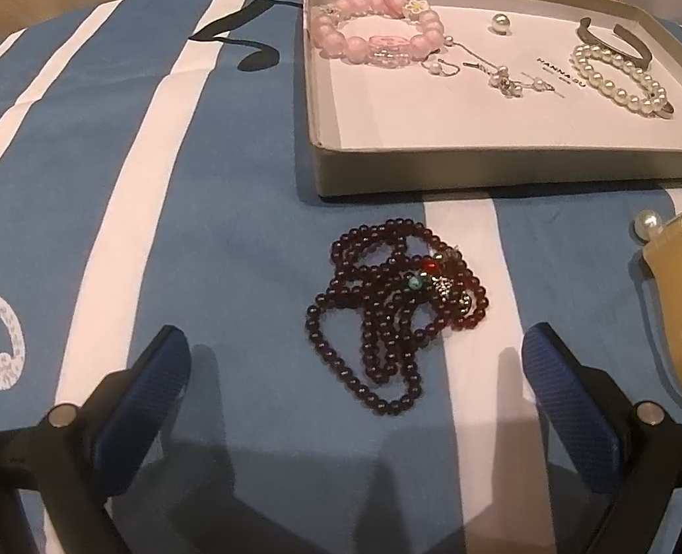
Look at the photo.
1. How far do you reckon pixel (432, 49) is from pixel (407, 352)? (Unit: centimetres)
17.1
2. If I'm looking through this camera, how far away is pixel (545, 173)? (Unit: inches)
5.6
